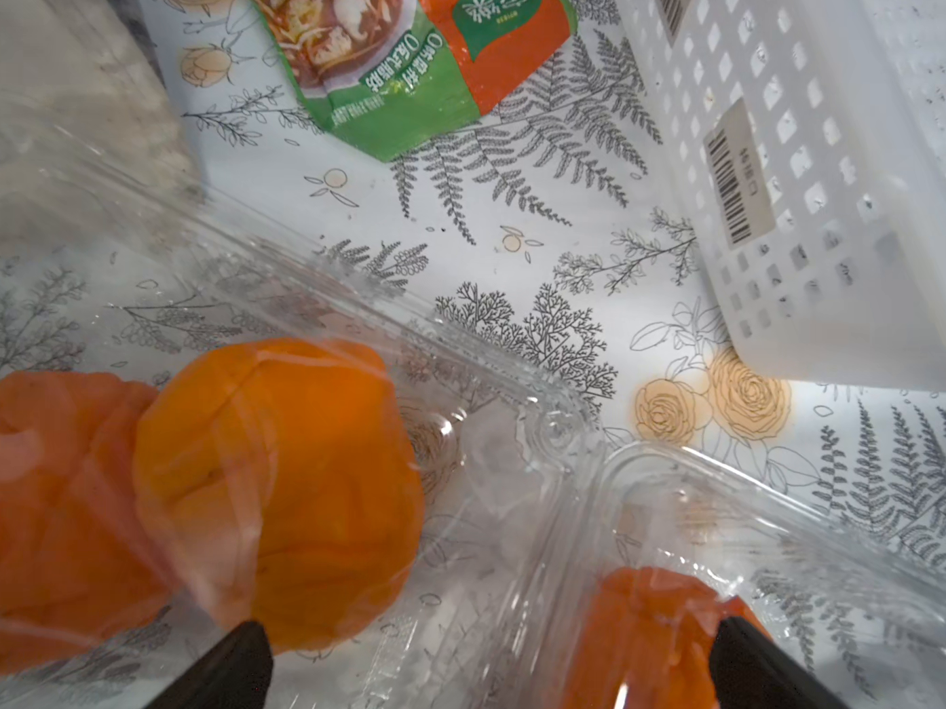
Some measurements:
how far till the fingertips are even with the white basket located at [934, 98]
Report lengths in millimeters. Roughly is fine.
219 millimetres
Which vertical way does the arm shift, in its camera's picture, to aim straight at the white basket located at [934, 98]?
Up
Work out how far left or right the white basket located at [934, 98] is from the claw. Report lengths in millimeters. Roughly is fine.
Right: 239 millimetres
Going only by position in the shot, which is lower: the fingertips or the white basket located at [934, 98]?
The fingertips
